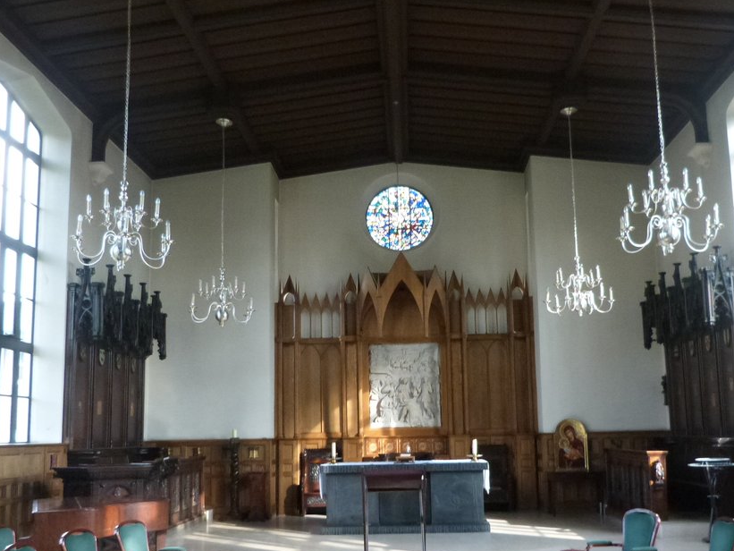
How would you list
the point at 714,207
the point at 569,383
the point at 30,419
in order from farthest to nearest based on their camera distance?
1. the point at 569,383
2. the point at 30,419
3. the point at 714,207

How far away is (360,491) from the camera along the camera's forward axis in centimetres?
1029

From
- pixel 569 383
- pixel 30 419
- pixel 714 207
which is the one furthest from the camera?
pixel 569 383

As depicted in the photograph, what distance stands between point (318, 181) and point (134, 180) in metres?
3.24

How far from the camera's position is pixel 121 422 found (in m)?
11.6

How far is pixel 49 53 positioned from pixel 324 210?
583cm

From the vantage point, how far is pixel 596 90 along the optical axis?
10728 millimetres

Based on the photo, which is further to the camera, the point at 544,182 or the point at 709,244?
the point at 544,182

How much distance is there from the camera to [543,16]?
9.15m

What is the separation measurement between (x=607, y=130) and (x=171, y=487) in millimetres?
8232

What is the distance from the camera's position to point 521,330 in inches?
524

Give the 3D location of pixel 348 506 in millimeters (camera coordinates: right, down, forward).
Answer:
(-249, 3060, 10362)

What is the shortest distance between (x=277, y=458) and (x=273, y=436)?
41 cm

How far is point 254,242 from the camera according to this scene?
13313mm

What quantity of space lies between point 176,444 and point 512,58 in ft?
25.5

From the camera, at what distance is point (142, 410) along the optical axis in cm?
1268

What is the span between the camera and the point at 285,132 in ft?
41.7

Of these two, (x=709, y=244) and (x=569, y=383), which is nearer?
(x=709, y=244)

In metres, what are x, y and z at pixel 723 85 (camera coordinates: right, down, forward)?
(4.45, -2.36, 9.95)

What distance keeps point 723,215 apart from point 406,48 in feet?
15.1

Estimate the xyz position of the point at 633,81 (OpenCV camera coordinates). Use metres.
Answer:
(3.50, -2.53, 10.51)

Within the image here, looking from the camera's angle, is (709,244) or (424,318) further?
(424,318)

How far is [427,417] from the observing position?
13.2m
